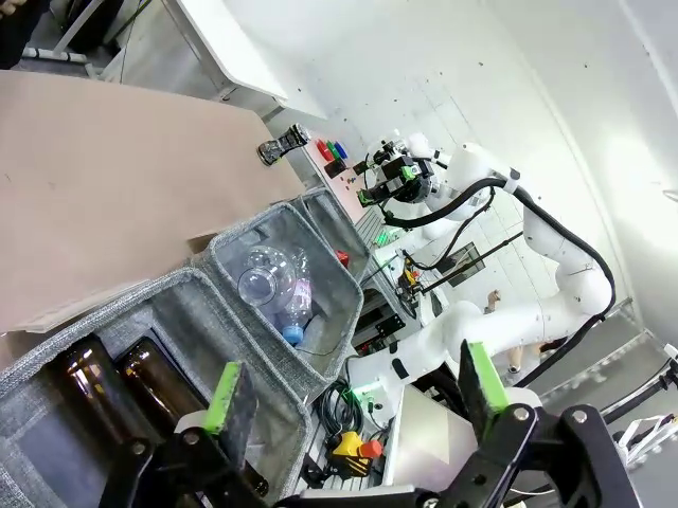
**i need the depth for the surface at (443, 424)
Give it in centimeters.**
113 cm

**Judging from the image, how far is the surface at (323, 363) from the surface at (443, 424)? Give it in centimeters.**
82 cm

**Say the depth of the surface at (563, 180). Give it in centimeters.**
302 cm

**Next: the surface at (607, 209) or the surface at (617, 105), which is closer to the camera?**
The surface at (617, 105)

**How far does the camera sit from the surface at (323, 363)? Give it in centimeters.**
50 cm

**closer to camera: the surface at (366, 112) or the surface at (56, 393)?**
The surface at (56, 393)

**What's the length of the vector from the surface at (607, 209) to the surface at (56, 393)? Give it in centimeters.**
378 cm

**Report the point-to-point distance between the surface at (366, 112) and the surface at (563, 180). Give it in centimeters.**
191 cm

